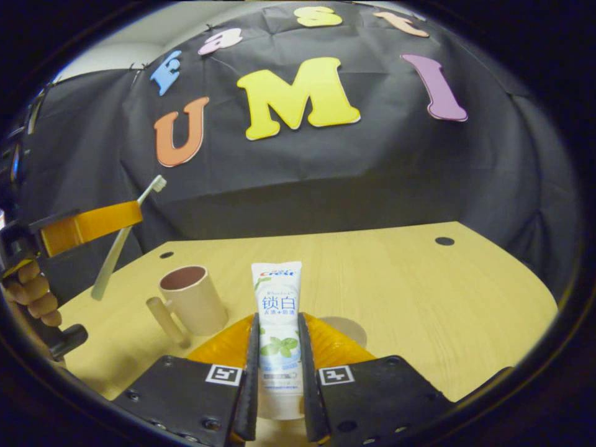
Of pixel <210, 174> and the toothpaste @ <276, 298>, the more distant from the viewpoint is pixel <210, 174>.
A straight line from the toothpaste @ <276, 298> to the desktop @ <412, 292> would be 25.3 cm long.
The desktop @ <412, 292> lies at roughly 26.9 cm from the camera.
